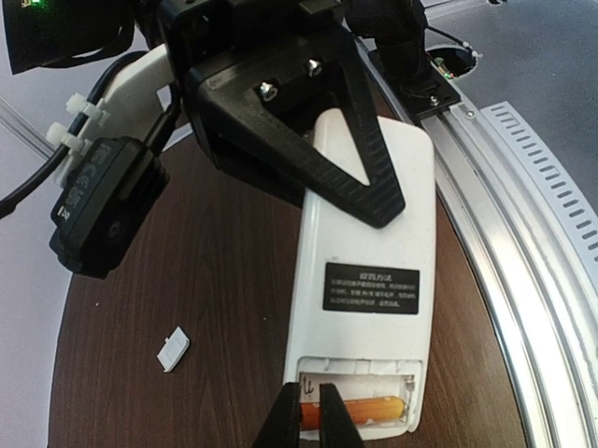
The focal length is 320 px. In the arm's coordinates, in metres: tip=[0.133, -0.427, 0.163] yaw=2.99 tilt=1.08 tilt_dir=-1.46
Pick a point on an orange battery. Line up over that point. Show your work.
Orange battery: pixel (378, 410)
Going straight down, the gripper lands at: (311, 396)
Gap right in the image ≈ 0.017 m
Gap up in the image ≈ -0.005 m
Image right, in the arm's axes = (cos(yaw), sin(yaw)) = (cos(2.99), sin(2.99)) = (-0.989, 0.151)
Image up, in the arm's axes = (-sin(yaw), cos(yaw)) = (-0.151, -0.989)
Move = gap right · image right + gap up · image up = 0.017 · (-0.989, 0.151) + (-0.005) · (-0.151, -0.989) = (-0.016, 0.008) m
Target = tip + move = (0.133, -0.427) + (-0.016, 0.008) = (0.117, -0.419) m
Distance to move = √((-0.016)² + 0.008²) = 0.018 m
Already lined up (within 0.02 m)? 0.018 < 0.02, so yes
